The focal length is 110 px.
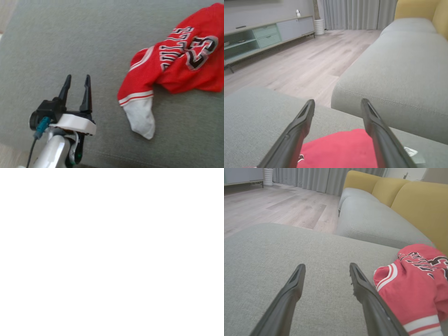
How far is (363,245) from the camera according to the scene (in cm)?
41.0

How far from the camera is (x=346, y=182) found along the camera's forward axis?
8.457 feet

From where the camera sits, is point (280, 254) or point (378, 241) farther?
point (378, 241)

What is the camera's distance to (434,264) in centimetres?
26.4

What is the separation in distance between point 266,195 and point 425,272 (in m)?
2.497

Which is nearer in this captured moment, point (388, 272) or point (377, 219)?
point (388, 272)

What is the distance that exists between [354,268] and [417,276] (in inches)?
5.85

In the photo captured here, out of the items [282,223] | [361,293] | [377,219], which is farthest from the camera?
[282,223]

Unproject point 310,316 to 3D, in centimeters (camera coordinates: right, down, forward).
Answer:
(-3.9, 9.9, 16.6)

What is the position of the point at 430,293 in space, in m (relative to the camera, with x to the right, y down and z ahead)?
(0.130, 0.057, 0.159)

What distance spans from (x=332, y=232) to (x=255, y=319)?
1.213 m

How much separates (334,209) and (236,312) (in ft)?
7.260

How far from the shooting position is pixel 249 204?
1.468 metres

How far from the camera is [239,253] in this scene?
0.242 metres

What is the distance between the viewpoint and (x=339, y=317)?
17.4cm

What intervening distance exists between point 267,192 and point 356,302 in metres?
2.726

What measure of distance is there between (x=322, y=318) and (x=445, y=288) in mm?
201

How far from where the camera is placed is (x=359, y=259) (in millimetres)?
310

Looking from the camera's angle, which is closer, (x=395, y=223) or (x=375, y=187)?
(x=395, y=223)

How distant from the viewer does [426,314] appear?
142 mm

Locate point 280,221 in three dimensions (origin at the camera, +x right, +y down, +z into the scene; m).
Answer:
(-0.625, -0.347, 1.251)

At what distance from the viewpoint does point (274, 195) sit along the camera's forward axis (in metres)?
2.113

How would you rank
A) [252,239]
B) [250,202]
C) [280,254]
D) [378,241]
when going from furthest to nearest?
[250,202] > [378,241] > [252,239] > [280,254]
